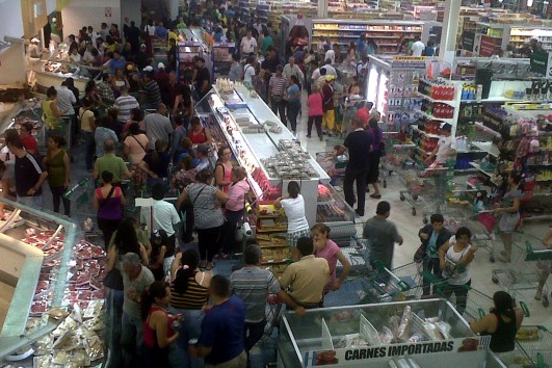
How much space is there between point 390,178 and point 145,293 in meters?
7.86

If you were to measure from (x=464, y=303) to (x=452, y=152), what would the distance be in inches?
193

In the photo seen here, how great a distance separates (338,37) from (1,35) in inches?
530

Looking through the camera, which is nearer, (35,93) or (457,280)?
(457,280)

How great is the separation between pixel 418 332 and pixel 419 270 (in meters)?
1.78

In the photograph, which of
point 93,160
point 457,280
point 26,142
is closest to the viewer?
point 457,280

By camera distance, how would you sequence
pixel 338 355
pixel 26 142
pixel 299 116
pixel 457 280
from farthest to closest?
1. pixel 299 116
2. pixel 26 142
3. pixel 457 280
4. pixel 338 355

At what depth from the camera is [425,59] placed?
13131mm

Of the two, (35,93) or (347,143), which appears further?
(35,93)

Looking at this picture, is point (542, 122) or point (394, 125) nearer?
point (542, 122)

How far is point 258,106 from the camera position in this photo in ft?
38.4

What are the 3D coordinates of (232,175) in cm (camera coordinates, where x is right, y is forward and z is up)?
(-59, 815, 12)

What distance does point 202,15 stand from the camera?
28533 millimetres

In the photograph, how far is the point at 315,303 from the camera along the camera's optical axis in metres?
5.78

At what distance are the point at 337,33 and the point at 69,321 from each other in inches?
710

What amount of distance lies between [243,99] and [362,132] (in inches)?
130

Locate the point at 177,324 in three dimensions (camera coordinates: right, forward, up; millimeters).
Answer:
(-885, 5424, -1263)

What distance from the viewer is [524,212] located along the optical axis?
10202mm

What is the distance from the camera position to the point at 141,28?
23937 mm

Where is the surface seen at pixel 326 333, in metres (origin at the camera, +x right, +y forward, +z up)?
(0.44, 5.24, -1.29)

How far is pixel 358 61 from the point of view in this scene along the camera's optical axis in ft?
59.5

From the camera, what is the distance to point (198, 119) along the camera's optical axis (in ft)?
32.8

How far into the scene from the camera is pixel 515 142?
975 centimetres
